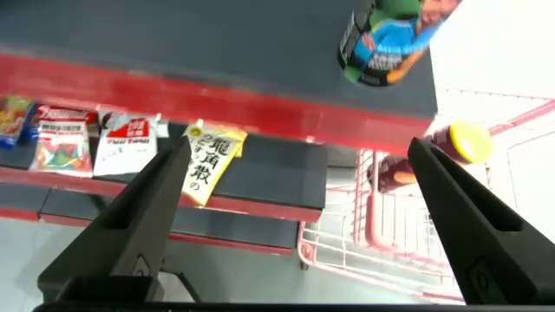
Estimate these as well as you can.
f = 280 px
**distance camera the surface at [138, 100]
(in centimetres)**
25.9cm

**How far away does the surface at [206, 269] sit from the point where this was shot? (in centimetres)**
103.9cm

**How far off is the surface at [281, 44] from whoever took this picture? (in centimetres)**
27.0cm

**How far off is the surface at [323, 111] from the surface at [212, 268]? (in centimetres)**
94.8cm

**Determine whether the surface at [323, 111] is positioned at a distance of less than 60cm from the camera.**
yes

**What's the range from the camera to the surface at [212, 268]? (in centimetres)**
104.2cm

